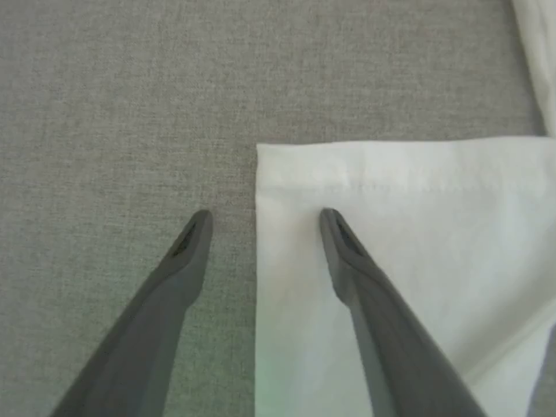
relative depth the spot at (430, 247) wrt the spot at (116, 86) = -23 millimetres
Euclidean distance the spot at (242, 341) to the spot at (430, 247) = 83 millimetres
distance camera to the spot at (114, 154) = 130 millimetres
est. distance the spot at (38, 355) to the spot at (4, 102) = 134 millimetres
